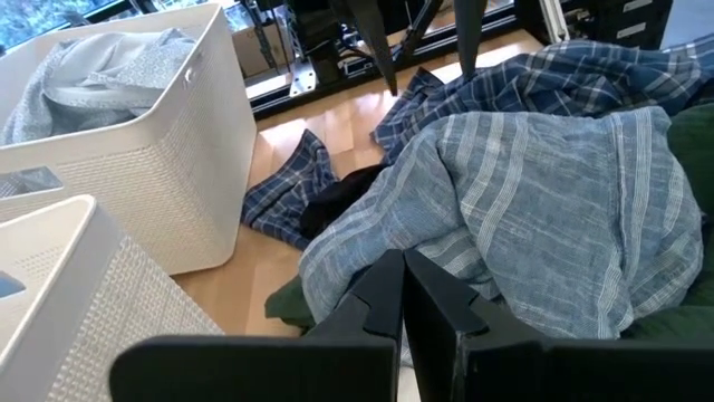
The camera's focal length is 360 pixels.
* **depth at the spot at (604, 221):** 203 mm
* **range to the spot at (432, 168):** 213 mm
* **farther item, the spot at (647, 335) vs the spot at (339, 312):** the spot at (647, 335)
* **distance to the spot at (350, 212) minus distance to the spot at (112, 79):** -107 mm
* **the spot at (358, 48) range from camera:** 678 mm
